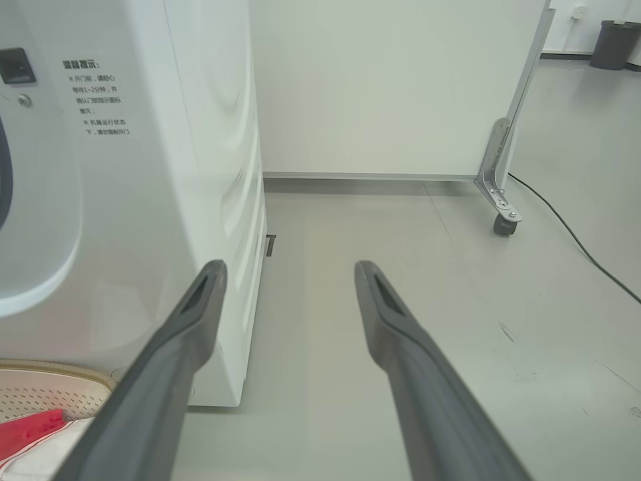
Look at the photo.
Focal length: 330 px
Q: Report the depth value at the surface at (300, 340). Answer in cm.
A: 59.0 centimetres.
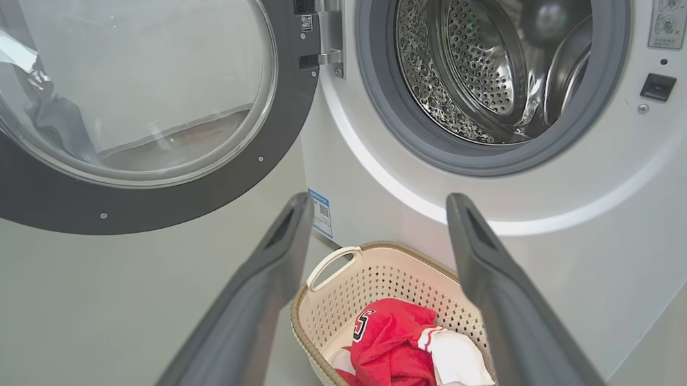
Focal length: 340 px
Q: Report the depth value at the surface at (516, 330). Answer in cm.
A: 6.4 centimetres.
